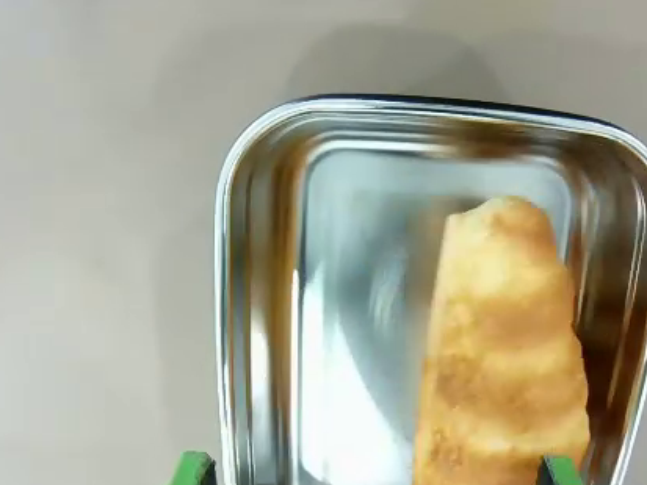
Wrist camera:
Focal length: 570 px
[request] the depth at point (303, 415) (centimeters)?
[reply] Maybe 21.8 centimeters.
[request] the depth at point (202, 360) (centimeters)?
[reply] Maybe 22.3 centimeters.
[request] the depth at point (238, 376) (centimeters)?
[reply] Maybe 17.3 centimeters.
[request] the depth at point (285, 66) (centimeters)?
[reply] Maybe 19.4 centimeters.
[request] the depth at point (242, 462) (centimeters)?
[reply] Maybe 17.8 centimeters.
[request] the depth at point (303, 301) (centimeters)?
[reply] Maybe 20.8 centimeters.
